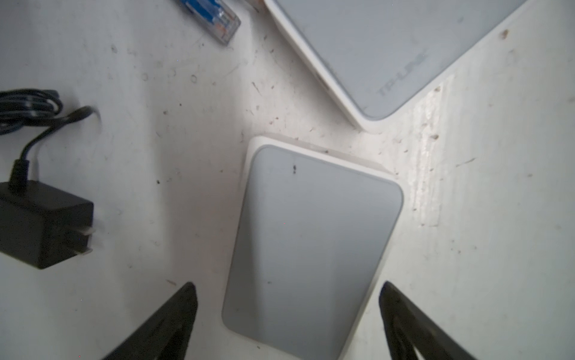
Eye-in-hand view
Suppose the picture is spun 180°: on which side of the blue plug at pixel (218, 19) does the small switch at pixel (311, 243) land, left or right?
left
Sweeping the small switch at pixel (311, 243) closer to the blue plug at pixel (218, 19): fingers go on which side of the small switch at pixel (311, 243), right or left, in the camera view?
right
